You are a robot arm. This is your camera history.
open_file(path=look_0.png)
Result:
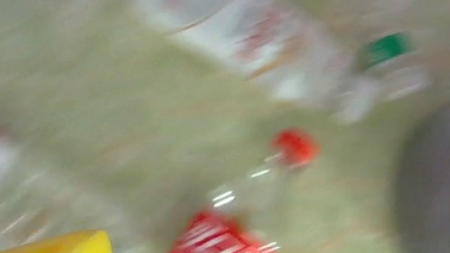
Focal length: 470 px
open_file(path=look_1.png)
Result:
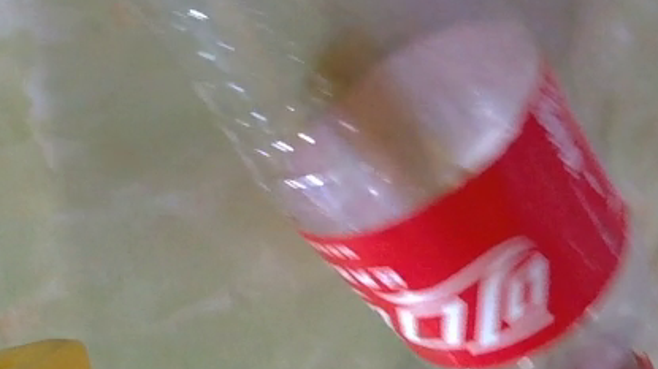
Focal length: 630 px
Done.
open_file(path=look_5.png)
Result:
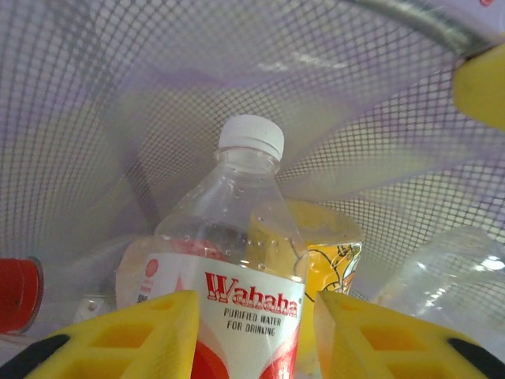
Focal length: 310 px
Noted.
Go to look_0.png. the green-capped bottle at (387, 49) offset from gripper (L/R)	Right: 7.0 centimetres
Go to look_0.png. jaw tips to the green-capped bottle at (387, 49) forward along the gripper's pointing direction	28.6 centimetres
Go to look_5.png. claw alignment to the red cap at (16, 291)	Left: 9.6 centimetres, down: 2.3 centimetres
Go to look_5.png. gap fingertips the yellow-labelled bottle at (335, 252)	7.9 centimetres
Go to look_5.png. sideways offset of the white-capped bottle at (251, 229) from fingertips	Left: 0.2 centimetres
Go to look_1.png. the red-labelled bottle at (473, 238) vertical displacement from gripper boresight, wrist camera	Up: 0.4 centimetres
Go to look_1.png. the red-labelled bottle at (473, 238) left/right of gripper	Right
